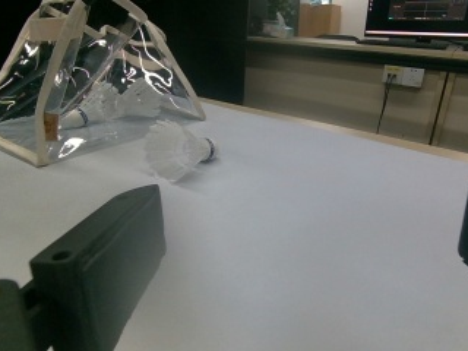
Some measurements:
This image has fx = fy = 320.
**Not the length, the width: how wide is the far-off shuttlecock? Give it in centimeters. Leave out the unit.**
5.8

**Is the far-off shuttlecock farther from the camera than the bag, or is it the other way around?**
bag

